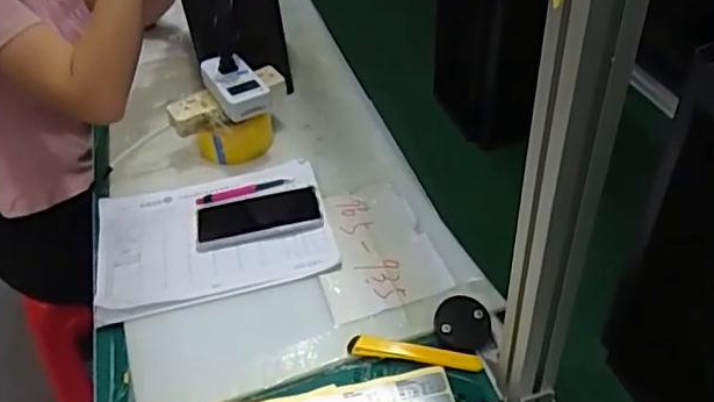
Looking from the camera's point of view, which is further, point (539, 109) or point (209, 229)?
point (209, 229)

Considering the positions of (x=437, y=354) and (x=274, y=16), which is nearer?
(x=437, y=354)

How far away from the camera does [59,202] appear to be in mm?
1104

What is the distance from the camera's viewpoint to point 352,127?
3.475 ft

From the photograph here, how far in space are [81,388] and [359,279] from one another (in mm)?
817

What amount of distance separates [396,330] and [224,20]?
47.3 cm

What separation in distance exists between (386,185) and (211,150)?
262 mm

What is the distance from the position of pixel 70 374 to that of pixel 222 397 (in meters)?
0.80

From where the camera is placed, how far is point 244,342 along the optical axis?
2.432ft

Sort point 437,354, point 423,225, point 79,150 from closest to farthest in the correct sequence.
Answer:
point 437,354
point 423,225
point 79,150

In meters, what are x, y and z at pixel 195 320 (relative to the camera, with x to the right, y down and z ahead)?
(-0.186, 0.137, 0.769)

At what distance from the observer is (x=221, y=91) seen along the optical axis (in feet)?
2.98

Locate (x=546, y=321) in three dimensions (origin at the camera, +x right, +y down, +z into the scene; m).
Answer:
(0.172, 0.109, 0.610)

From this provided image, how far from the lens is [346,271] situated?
2.609 ft

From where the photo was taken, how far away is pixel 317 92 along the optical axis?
1.14 m

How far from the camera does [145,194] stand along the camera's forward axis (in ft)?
3.07

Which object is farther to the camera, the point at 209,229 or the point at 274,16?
the point at 274,16

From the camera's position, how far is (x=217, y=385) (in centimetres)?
70.1

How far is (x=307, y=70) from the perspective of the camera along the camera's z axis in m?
1.14

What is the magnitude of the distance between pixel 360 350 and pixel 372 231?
0.18 meters

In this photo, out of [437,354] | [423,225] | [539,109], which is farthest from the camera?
[423,225]

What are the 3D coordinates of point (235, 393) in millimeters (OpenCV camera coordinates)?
(-126, 199, 690)

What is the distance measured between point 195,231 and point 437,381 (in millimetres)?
379
